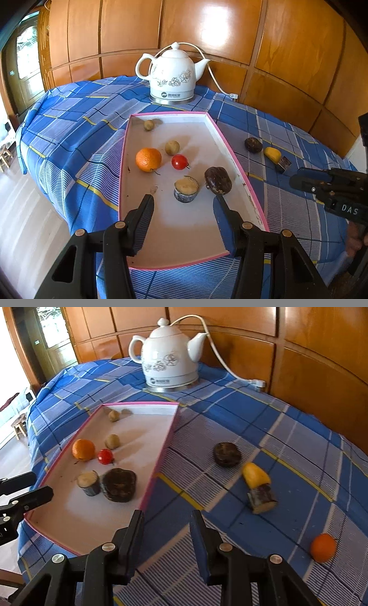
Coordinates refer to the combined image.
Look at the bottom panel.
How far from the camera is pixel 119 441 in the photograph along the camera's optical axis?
0.939ft

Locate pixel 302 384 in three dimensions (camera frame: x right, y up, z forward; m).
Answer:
(0.314, 0.193, 0.339)

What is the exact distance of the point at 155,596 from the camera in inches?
5.43

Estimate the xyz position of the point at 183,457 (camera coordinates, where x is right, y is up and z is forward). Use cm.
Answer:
(-0.1, -0.2, 27.0)

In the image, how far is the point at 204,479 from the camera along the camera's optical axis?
0.800ft

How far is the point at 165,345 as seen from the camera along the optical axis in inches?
13.53

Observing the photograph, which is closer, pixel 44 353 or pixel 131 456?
pixel 131 456

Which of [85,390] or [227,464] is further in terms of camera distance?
[85,390]

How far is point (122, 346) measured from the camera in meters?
0.727

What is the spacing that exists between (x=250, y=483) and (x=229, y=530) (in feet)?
0.227

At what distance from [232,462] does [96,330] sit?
111.2cm

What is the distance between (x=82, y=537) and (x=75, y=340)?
157.2cm

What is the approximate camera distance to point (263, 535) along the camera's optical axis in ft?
0.605

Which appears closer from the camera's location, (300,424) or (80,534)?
(80,534)

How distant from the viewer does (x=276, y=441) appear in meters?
0.291

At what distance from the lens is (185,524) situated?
0.654 feet

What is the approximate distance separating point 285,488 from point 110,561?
0.253m
